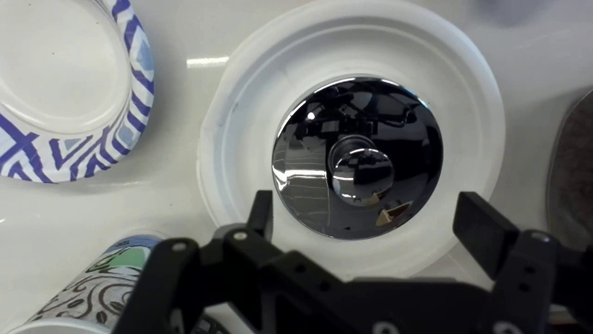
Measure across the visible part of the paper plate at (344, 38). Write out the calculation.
Actual size ~ 21.4 cm
Edge pixels: (223, 75), (492, 189)
Apparent size = sqrt((492 - 223)**2 + (189 - 75)**2) = 292 px
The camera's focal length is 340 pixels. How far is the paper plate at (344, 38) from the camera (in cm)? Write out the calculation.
Distance = focal length * actual size / apparent size = 340 * 21.4 / 292 = 24.9 cm
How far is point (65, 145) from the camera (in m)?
0.236
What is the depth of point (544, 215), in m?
0.290
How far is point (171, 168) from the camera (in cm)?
26.4
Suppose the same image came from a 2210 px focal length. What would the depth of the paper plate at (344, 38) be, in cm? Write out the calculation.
Distance = focal length * actual size / apparent size = 2210 * 21.4 / 292 = 162.0 cm
